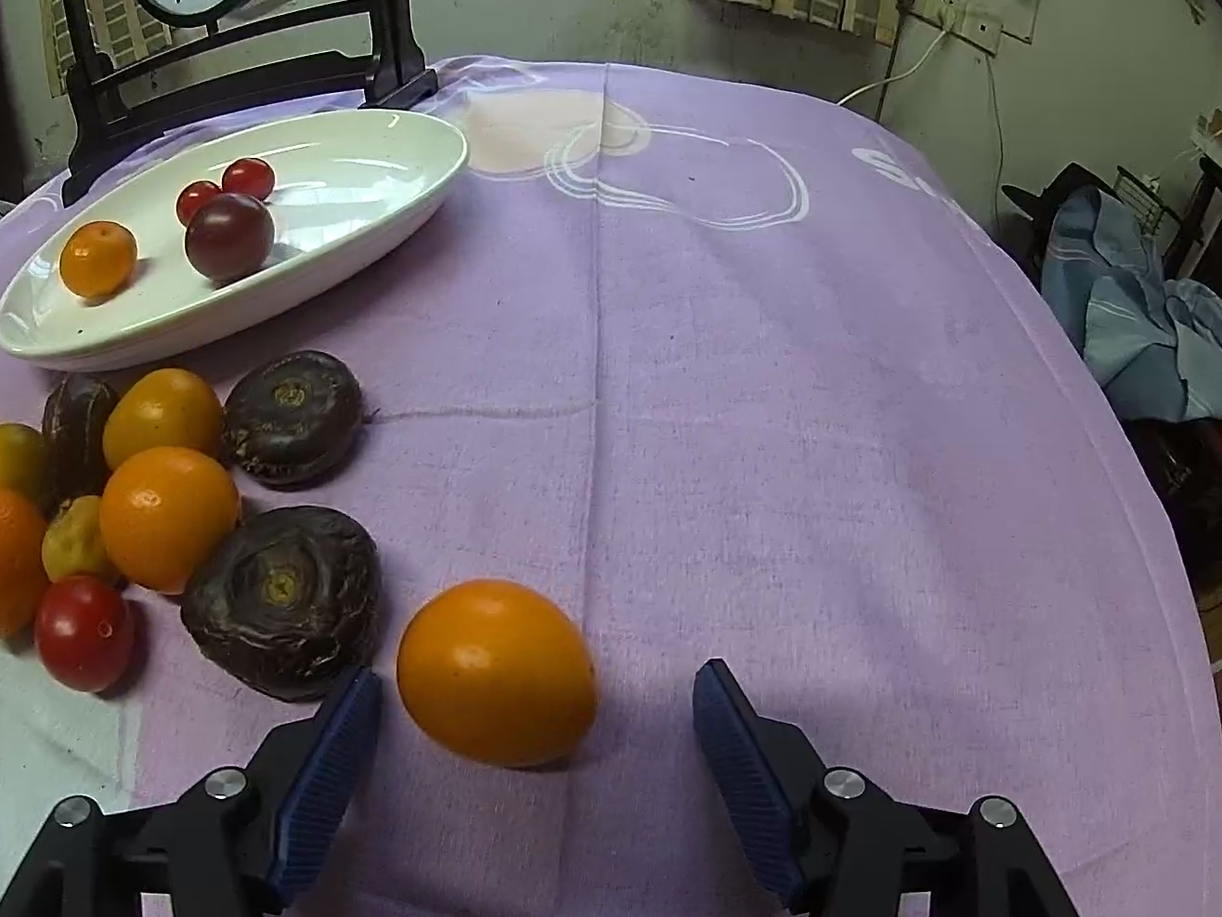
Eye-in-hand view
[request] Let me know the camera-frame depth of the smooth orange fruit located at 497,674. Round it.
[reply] 4 inches, roughly.
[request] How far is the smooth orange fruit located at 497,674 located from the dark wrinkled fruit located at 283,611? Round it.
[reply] Roughly 2 inches in a straight line.
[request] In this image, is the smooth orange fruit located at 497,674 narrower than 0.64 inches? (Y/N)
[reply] N
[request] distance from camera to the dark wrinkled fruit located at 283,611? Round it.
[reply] 4 inches, roughly.
